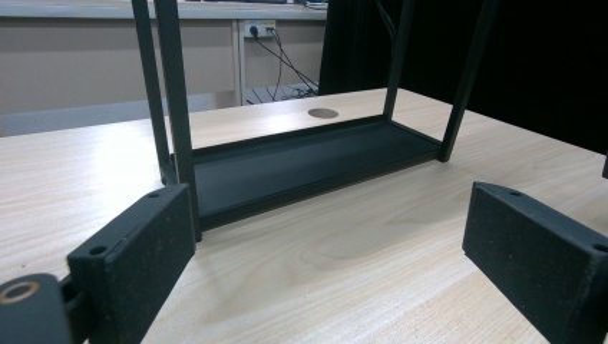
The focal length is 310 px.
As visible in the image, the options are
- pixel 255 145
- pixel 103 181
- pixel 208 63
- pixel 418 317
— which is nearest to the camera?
pixel 418 317

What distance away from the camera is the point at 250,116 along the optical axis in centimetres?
54.9

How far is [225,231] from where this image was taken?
0.900 feet

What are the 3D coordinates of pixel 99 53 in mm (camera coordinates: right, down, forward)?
(-827, -482, 1254)

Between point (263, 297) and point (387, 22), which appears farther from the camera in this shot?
point (387, 22)

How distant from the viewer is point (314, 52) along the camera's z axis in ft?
5.87

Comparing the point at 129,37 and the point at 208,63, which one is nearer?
the point at 129,37

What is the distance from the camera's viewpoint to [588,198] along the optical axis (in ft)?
1.13

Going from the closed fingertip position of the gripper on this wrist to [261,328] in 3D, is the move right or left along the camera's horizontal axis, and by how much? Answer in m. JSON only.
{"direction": "left", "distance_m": 0.036}

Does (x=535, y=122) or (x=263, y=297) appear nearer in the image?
(x=263, y=297)

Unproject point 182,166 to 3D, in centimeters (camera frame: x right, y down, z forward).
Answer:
(-8.7, -0.4, 22.3)

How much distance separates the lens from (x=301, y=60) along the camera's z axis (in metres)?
1.77

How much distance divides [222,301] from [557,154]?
0.50m

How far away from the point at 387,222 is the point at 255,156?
0.586 feet

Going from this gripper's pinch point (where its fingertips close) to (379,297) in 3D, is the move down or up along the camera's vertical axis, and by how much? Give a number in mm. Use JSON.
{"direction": "down", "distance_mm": 81}

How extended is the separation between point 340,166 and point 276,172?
0.08 meters

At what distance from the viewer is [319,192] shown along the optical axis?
0.33 metres

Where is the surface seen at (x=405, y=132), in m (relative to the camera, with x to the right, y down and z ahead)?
(0.155, -0.061, 0.476)

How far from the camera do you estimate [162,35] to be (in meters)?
0.18

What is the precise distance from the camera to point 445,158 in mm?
411

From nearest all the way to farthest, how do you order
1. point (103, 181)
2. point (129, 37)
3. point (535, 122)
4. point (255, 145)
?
1. point (103, 181)
2. point (255, 145)
3. point (535, 122)
4. point (129, 37)

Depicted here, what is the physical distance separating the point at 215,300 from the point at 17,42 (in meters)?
1.44

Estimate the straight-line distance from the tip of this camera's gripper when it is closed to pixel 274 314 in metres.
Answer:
0.13

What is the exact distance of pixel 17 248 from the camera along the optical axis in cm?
24.5

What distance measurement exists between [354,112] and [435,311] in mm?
445

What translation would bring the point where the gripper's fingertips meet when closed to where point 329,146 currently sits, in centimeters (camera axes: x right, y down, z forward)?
(2.5, -4.2, 30.6)

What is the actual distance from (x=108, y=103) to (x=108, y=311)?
1.56 metres
